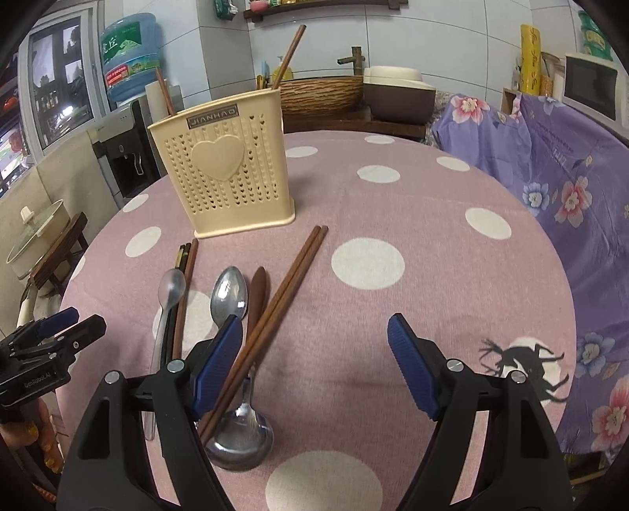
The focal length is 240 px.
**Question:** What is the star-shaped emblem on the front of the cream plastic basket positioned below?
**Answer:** The emblem is a heart, below a dark label.

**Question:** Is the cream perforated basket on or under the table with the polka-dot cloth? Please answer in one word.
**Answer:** On

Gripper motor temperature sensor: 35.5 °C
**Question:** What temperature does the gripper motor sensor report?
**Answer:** The gripper motor sensor reports a temperature of 35.5 °C.

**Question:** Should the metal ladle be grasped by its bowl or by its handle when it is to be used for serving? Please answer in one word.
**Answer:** Handle

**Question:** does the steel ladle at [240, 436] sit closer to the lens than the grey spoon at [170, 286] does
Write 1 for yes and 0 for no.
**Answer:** 1

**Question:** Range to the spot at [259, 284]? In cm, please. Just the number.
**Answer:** 20.8

